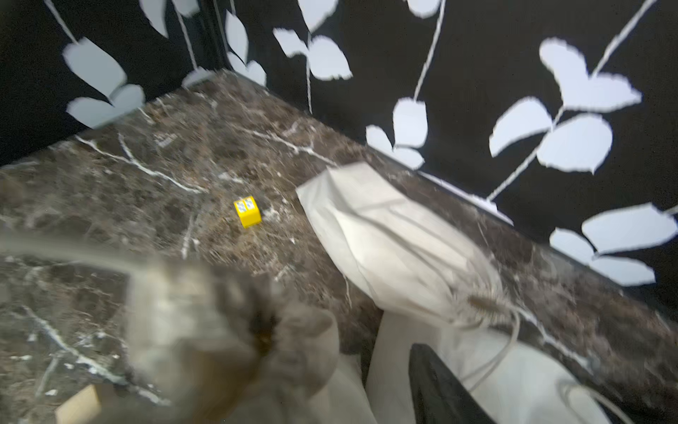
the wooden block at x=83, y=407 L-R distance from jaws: left by 0.237m
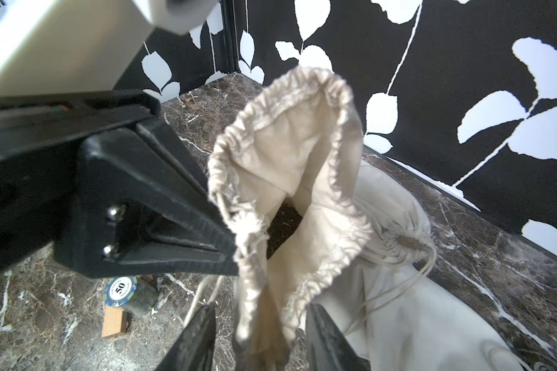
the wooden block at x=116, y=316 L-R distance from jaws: left by 0.200m
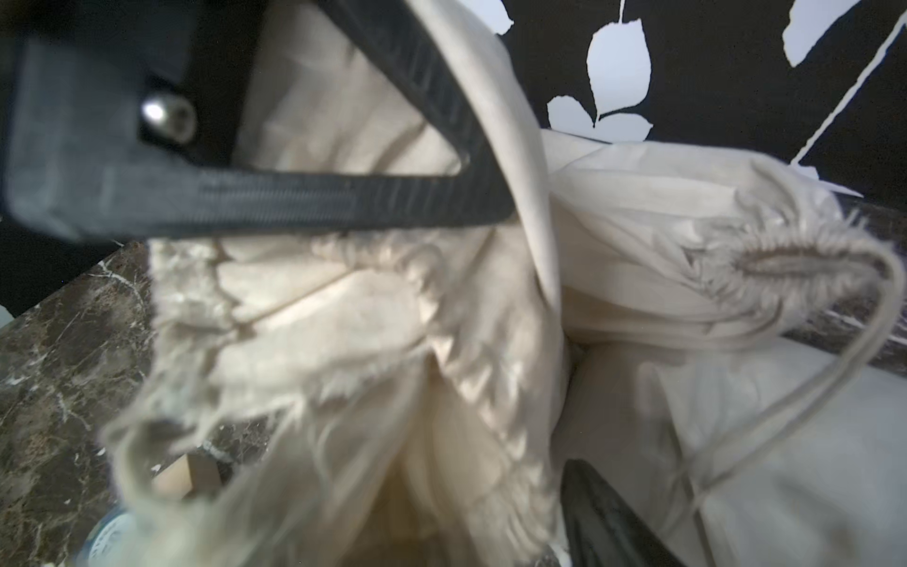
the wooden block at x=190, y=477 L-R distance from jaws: left by 0.186m
